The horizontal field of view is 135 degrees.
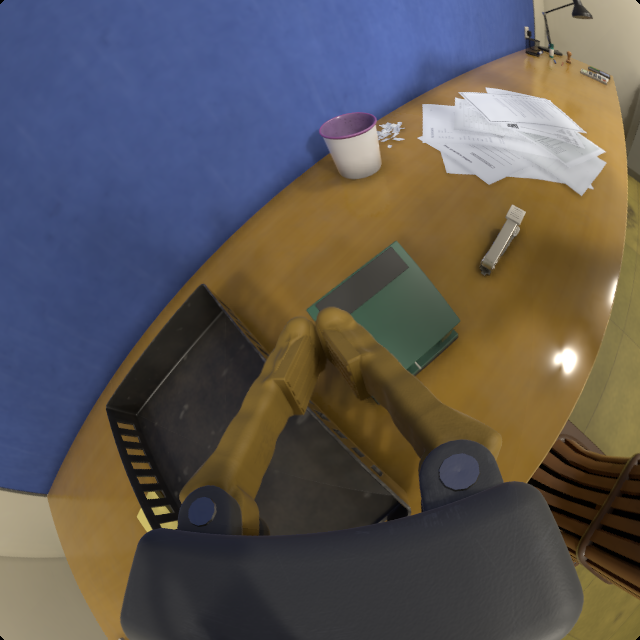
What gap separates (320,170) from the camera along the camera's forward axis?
0.462 meters

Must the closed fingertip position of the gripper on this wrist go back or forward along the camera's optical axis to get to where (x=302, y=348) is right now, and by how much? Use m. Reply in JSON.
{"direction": "back", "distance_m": 0.022}

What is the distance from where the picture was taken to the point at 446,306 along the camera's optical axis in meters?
0.232

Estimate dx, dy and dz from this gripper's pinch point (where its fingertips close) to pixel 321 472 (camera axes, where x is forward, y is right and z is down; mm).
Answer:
(112, 1, 149)

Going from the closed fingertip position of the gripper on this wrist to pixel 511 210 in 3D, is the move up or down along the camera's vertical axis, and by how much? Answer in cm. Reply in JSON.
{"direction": "up", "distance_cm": 14.5}

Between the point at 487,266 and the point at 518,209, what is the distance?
0.095 meters

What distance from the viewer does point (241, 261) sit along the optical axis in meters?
0.418

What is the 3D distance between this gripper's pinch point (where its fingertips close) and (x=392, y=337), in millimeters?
116

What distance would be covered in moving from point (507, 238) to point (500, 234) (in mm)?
10

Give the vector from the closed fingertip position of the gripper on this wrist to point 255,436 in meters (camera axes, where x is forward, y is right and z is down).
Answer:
(-0.054, -0.022, 0.031)

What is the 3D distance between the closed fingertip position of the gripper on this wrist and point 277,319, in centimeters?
21.9

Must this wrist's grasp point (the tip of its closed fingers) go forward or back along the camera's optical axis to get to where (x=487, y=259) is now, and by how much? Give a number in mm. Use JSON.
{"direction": "forward", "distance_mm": 134}

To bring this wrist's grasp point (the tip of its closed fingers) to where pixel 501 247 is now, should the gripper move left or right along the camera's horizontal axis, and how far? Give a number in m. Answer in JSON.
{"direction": "right", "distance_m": 0.215}

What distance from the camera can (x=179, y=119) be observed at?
0.272 meters

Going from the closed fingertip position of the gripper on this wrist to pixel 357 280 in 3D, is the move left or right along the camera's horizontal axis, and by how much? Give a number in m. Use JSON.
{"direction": "right", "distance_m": 0.033}

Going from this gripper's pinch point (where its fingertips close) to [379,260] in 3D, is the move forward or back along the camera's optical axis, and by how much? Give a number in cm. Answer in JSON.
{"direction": "forward", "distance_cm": 10.4}

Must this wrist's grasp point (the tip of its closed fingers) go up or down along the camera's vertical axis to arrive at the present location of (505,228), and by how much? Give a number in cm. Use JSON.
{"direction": "up", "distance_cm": 12.0}

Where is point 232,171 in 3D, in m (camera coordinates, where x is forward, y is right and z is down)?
(0.384, -0.144, -0.244)

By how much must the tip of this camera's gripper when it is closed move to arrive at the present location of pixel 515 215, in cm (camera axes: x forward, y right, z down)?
(12.4, 24.3, -13.8)
